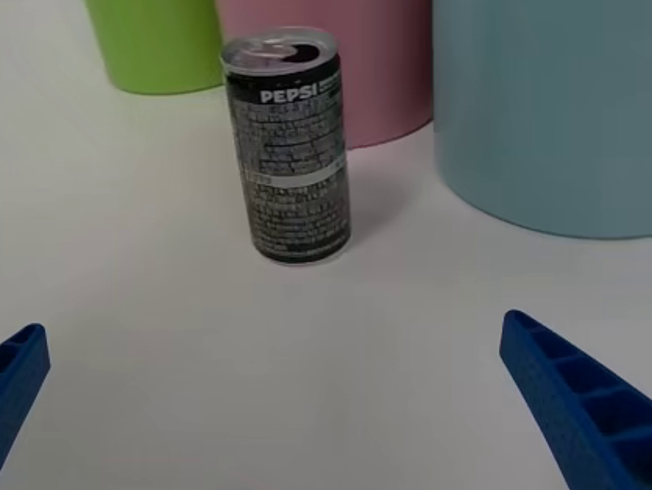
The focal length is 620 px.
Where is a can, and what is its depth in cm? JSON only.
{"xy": [284, 100], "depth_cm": 25.4}
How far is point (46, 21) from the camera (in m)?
0.743
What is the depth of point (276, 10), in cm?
35.5
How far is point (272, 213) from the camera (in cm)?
28.7
